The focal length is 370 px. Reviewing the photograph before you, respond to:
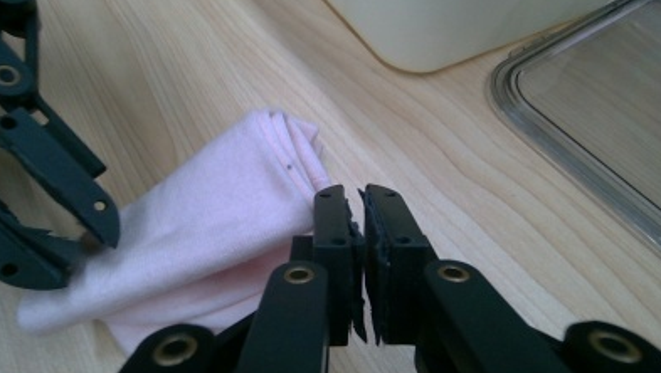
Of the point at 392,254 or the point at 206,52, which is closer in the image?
the point at 392,254

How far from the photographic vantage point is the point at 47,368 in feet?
0.355

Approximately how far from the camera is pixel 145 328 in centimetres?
9.6

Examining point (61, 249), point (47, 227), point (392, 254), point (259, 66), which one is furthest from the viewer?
point (259, 66)

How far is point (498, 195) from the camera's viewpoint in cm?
16.1

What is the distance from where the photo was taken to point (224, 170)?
0.340 ft

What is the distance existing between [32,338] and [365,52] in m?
0.187

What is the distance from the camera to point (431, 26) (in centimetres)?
16.5

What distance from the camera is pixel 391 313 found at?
73mm

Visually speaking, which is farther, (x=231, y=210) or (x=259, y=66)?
(x=259, y=66)

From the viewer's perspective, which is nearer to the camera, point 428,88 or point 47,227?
point 47,227

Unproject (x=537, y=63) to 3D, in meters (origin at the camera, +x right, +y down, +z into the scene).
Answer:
(0.117, -0.070, 0.208)

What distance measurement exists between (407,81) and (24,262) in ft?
0.564

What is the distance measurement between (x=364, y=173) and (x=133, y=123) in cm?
10.3

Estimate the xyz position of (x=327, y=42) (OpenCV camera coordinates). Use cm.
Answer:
(-0.2, -7.9, 20.1)

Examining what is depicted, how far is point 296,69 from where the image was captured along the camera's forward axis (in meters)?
0.187

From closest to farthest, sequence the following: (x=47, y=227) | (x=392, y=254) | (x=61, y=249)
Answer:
(x=392, y=254) → (x=61, y=249) → (x=47, y=227)

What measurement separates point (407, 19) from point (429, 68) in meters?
0.030

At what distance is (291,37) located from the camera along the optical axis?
200 millimetres

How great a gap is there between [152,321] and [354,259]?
58mm

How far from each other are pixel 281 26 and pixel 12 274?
170 millimetres

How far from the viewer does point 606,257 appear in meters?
0.151

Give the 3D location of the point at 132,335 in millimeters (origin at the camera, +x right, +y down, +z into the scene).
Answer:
(-53, 40, 96)
